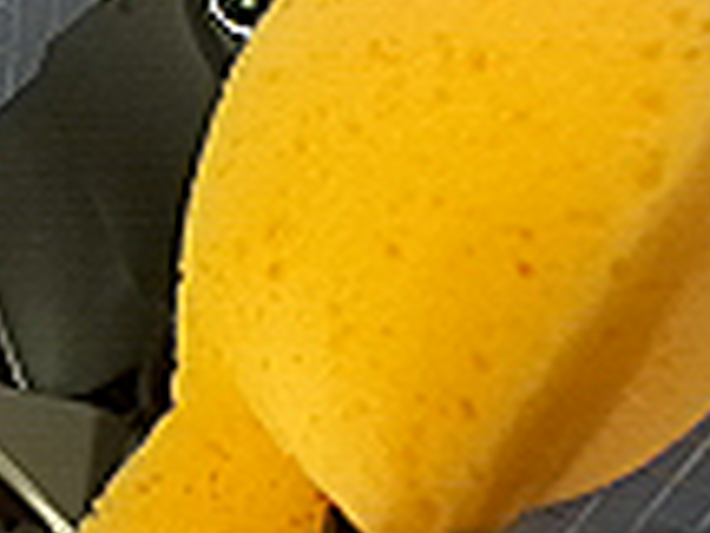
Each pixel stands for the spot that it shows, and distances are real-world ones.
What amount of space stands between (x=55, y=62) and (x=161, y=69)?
0.09 meters

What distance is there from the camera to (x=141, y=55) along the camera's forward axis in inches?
13.31

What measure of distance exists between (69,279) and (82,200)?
66mm

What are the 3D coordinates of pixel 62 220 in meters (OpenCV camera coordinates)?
(-0.224, -0.035, 0.417)

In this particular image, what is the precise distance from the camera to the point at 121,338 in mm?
423

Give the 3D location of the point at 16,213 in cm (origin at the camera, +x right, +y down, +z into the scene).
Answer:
(-27.7, -4.3, 44.1)

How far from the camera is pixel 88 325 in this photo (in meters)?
0.43

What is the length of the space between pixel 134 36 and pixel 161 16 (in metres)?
0.02

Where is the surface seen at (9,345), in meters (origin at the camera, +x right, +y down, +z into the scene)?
(-0.303, 0.070, 0.472)

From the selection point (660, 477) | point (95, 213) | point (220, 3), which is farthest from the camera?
point (660, 477)

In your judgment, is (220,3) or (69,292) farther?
(69,292)

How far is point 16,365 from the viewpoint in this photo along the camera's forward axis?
0.47 metres

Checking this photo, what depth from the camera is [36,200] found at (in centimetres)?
42.8

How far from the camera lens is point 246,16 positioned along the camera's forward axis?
0.970ft

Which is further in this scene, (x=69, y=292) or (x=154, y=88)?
(x=69, y=292)

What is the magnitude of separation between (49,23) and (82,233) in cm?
40.0

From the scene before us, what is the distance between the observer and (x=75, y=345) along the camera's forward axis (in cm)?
43.9

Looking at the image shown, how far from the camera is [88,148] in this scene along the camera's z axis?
0.36 m

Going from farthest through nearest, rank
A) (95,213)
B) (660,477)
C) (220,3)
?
(660,477)
(95,213)
(220,3)

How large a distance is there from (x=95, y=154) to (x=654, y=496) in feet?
2.14

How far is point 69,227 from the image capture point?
16.35 inches

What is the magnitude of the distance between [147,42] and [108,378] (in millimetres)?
260
